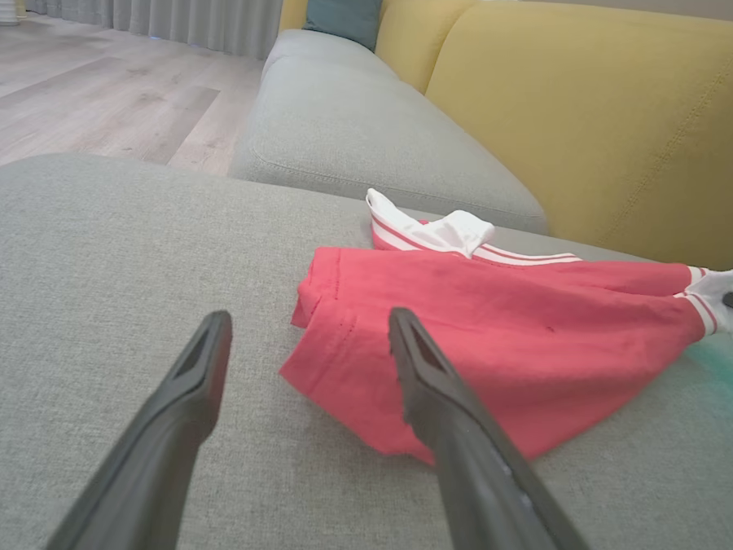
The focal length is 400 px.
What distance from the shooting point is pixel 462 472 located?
2.68 inches

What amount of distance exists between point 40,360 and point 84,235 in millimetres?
121

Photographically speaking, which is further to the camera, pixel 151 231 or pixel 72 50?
pixel 72 50

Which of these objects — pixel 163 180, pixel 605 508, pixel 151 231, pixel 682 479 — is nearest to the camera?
pixel 605 508

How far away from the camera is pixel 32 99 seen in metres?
1.377

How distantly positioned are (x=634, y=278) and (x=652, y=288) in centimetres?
1.6

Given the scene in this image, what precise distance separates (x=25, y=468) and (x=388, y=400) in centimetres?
15.9

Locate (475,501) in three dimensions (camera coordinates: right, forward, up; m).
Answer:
(0.017, 0.063, -0.035)

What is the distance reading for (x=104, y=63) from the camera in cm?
204.3

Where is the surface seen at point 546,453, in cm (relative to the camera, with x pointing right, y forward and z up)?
(10.0, 23.5, -10.1)

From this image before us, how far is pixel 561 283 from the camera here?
0.988 feet

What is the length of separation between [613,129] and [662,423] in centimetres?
58.6

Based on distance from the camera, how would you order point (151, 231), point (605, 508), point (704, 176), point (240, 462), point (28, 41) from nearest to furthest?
point (240, 462)
point (605, 508)
point (151, 231)
point (704, 176)
point (28, 41)

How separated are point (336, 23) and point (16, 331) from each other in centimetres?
267.4

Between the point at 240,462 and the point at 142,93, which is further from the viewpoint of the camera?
the point at 142,93

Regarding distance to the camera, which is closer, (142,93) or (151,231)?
(151,231)

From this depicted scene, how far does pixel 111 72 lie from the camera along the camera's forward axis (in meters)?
1.922

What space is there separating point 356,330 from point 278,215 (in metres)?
0.230

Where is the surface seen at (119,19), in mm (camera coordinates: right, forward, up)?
(-1959, 2918, 2053)

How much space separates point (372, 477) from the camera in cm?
19.1

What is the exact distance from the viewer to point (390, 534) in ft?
0.575

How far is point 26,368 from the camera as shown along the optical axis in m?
0.175

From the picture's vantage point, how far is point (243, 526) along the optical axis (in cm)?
15.8
